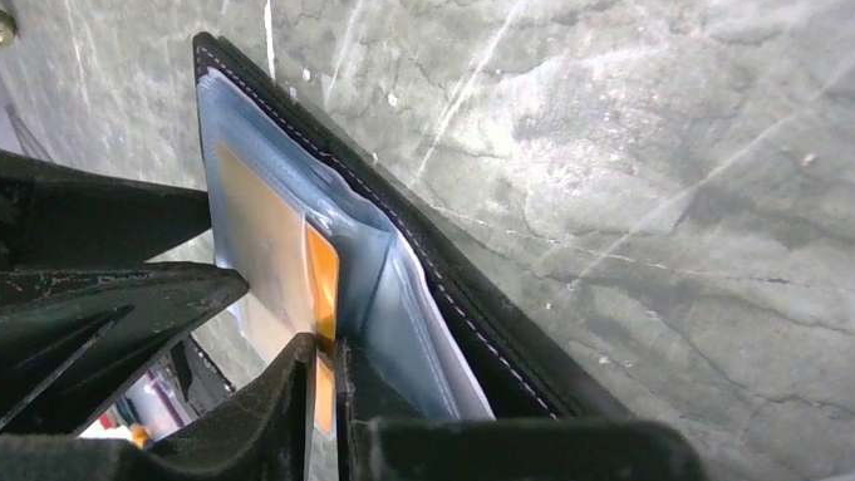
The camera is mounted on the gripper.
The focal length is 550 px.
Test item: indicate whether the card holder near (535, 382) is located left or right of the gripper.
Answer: Right
